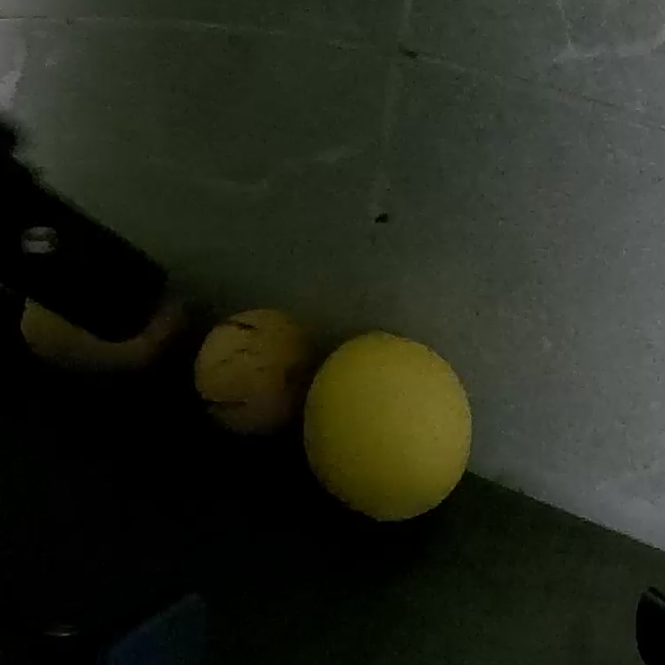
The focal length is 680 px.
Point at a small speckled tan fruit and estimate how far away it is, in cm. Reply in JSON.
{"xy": [256, 361], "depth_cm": 22.7}
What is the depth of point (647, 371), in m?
0.21
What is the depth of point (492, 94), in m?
0.18
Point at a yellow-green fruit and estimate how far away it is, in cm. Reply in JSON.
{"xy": [385, 414], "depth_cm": 20.4}
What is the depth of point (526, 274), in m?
0.21
